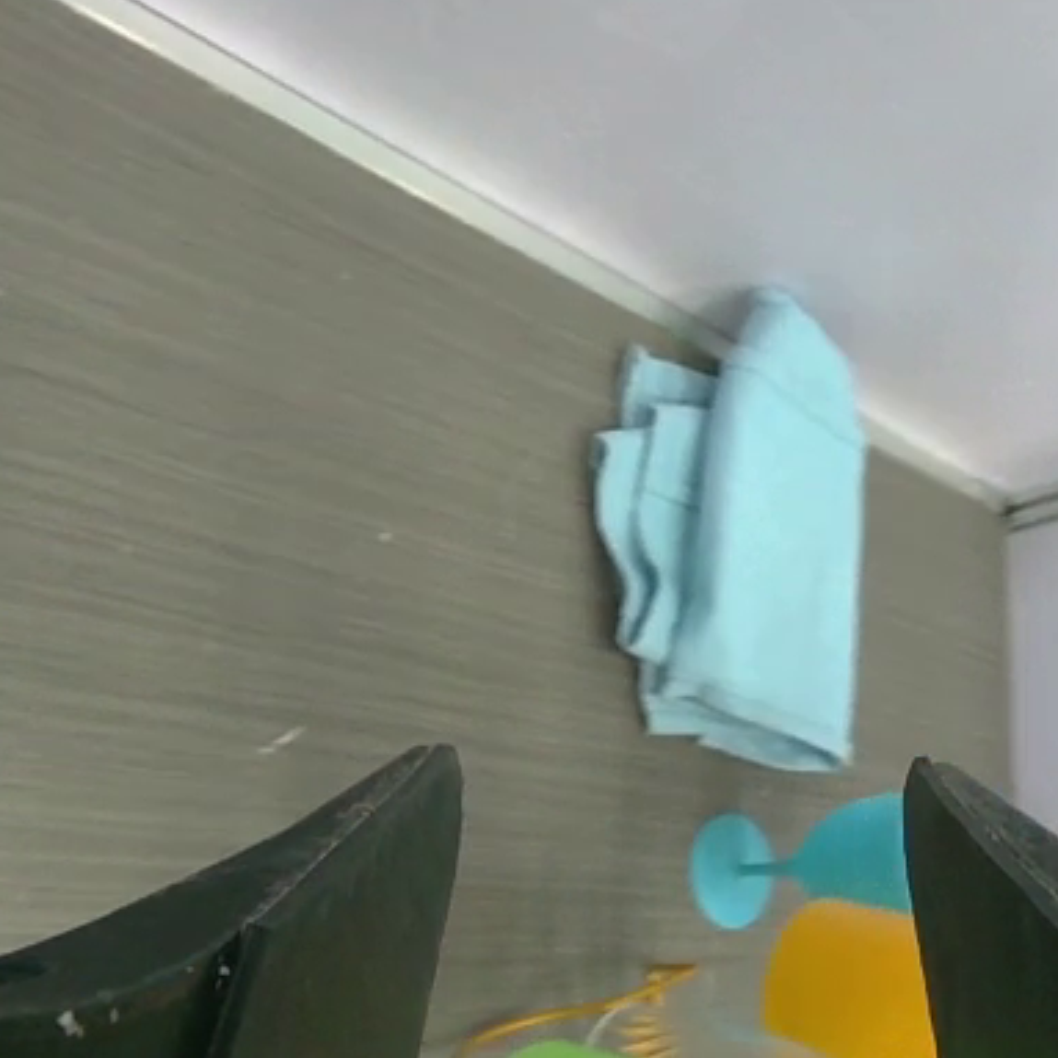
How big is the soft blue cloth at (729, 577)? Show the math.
Physical span: about 26.4 cm
Opposite edges: (729, 357), (729, 752)
Span in the image = 752 - 357 = 395 px
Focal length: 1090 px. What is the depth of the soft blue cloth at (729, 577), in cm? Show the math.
Depth = focal length * physical span / span in the image = 1090 * 26.4 / 395 = 72.9 cm
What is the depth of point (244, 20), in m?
0.56
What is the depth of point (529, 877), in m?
0.60
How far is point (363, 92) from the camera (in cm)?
60.3
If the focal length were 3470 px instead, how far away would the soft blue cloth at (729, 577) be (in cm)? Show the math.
Depth = focal length * physical span / span in the image = 3470 * 26.4 / 395 = 231.9 cm
